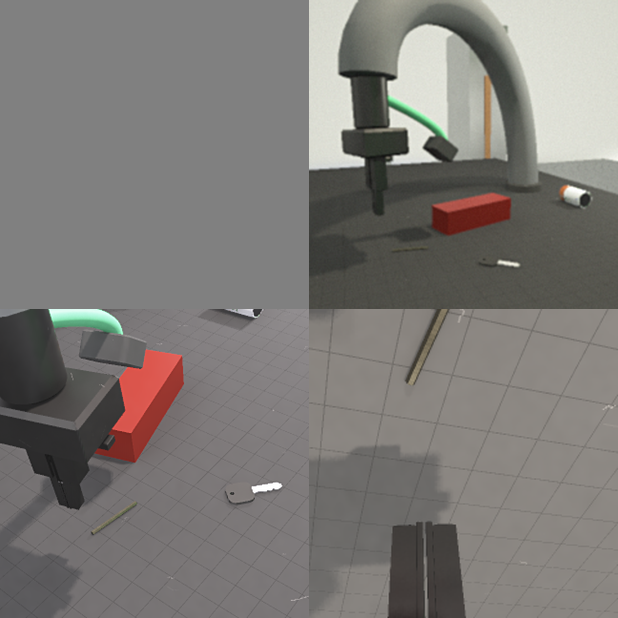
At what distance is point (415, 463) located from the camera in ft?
0.569

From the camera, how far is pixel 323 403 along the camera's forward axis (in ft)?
0.474

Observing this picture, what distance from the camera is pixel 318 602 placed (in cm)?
24.2

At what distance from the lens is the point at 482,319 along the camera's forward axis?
0.434 ft
